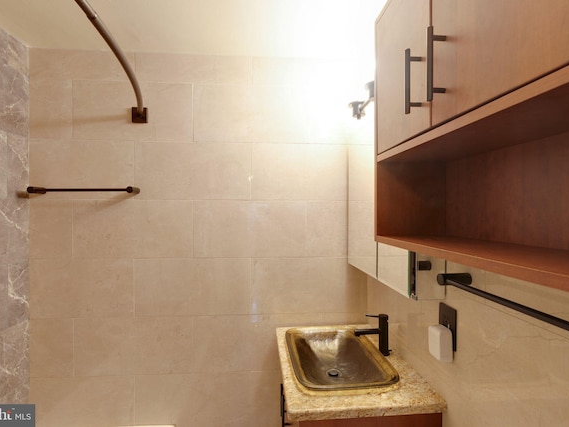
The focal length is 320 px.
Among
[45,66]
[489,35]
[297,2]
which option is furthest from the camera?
[45,66]

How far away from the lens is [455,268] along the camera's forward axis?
1.04 metres

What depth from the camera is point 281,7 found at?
1394 mm

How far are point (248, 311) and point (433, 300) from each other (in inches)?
39.3

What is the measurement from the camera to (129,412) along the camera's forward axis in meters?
1.74

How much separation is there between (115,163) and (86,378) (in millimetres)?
1171

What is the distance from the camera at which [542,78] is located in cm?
43

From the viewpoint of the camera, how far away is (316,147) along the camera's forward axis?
1.83 metres

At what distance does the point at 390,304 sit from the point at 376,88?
1029mm

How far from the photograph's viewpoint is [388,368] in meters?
1.38

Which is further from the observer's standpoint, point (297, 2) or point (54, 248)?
point (54, 248)

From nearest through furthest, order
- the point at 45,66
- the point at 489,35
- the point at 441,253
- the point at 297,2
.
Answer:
1. the point at 489,35
2. the point at 441,253
3. the point at 297,2
4. the point at 45,66

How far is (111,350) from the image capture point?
1746 mm

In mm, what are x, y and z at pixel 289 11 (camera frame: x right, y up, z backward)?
(23, 894, -1420)

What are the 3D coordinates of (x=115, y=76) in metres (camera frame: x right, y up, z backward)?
(-0.92, 0.75, -1.76)

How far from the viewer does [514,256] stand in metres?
0.60

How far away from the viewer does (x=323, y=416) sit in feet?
3.58

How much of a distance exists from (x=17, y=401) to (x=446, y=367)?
205 centimetres

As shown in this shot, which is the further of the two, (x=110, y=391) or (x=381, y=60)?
(x=110, y=391)

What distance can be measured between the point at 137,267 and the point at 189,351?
0.54m

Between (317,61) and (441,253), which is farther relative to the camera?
(317,61)

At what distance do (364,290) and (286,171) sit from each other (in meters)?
0.82

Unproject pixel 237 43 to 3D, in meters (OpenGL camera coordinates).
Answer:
(-0.24, 0.89, -1.67)
